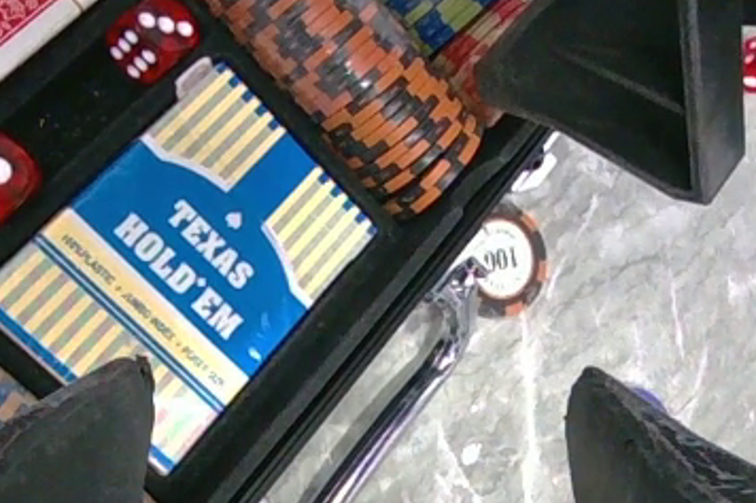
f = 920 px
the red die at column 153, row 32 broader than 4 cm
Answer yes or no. No.
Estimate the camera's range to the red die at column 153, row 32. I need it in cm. 24.2 cm.
